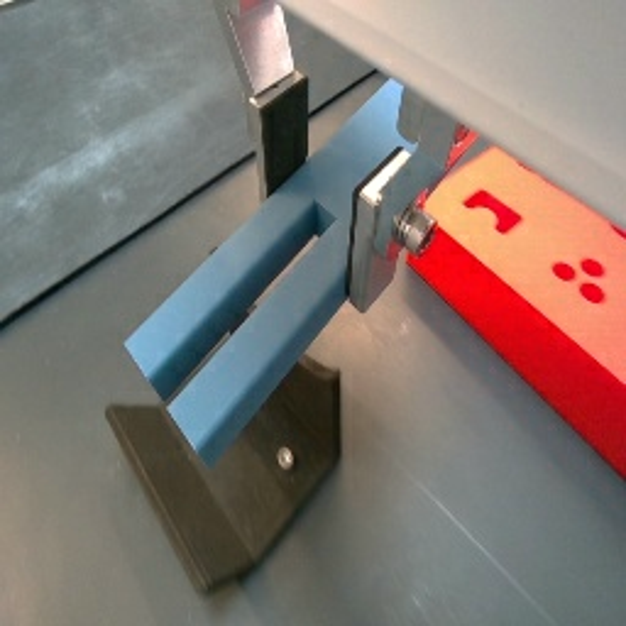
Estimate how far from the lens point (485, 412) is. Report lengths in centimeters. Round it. That's 27cm.
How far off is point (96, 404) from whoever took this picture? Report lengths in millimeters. I'd estimate 301mm.
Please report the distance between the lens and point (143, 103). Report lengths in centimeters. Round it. It's about 42cm away.
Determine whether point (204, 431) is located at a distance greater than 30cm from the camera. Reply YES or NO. NO
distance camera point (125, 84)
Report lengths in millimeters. Around 415mm.
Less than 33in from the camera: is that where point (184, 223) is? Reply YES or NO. YES
